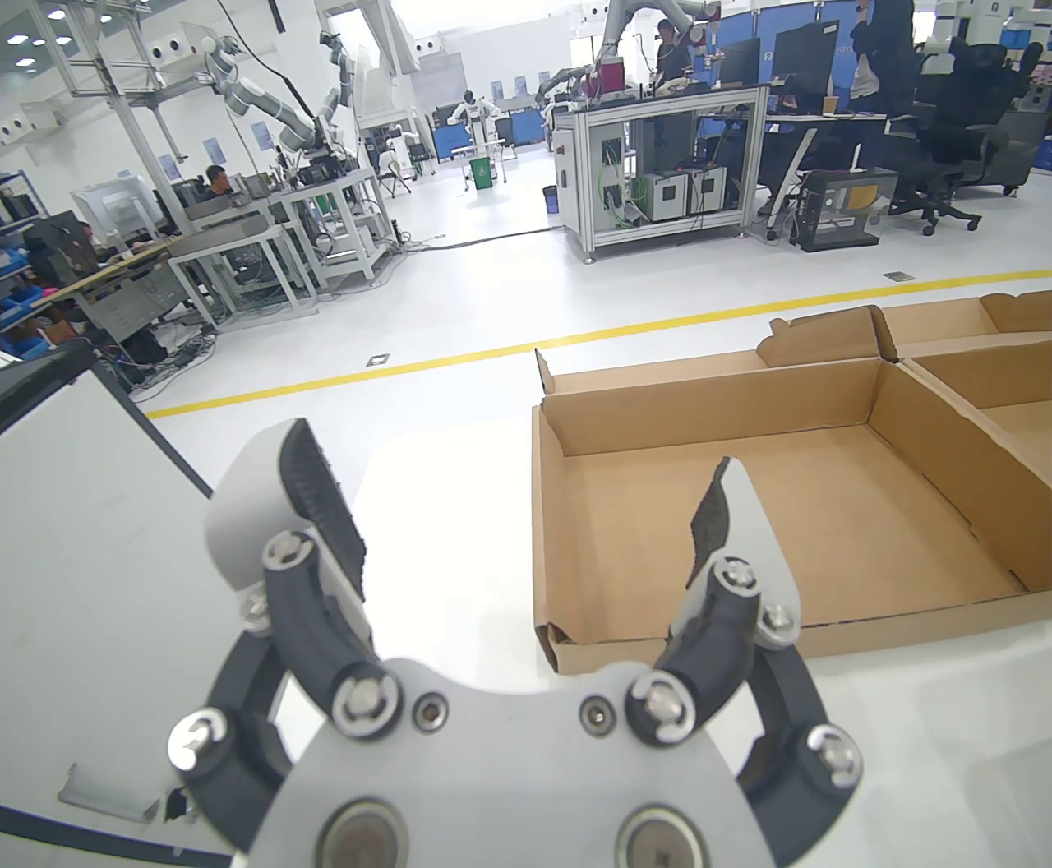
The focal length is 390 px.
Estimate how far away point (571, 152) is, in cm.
264.4
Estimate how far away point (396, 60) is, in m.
4.019
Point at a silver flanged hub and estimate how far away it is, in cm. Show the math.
Location: (199, 731)
Edge pixels: (169, 761), (219, 711)
Span in the image = √((219 − 169)² + (761 − 711)²) = 71 px
Real span ≈ 1.0 cm
Distance from the camera = focal length × real span ÷ span in the image = 390 × 1.0 ÷ 71 = 5.5 cm
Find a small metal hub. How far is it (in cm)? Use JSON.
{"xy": [838, 751], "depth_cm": 5.7}
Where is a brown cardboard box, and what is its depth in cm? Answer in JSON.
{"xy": [911, 525], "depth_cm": 27.2}
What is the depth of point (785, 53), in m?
2.266
